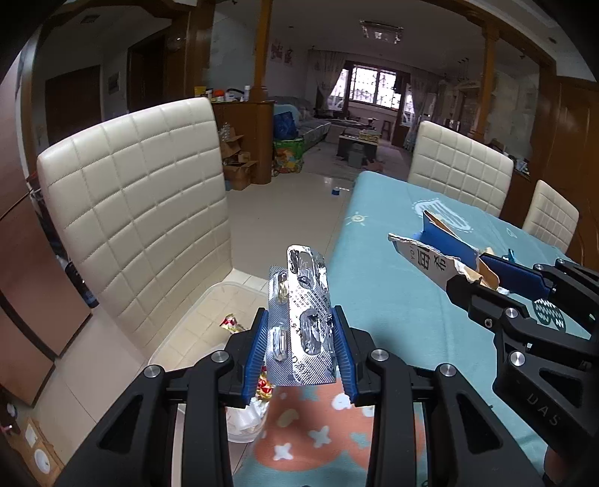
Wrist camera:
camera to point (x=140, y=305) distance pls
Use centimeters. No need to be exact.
36 centimeters

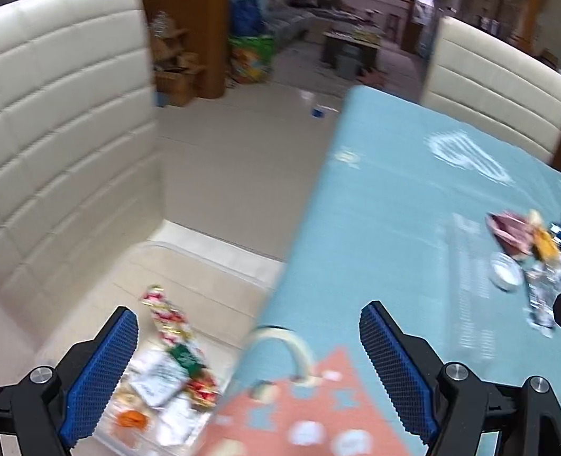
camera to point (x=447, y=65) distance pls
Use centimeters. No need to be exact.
58 centimeters

